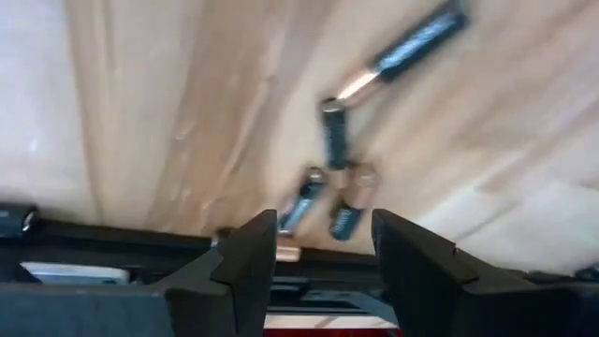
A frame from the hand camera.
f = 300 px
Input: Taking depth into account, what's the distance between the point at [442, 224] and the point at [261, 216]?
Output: Around 14.3 cm, point to point.
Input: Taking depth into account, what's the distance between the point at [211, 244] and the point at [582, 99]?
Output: Around 18.5 cm, point to point.
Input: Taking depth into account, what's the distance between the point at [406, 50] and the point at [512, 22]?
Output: Around 3.5 cm, point to point.
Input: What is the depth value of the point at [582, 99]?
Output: 12.4 cm, roughly.
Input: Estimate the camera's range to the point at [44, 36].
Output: About 8.4 cm from the camera.
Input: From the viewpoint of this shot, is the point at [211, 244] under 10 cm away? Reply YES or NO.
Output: NO
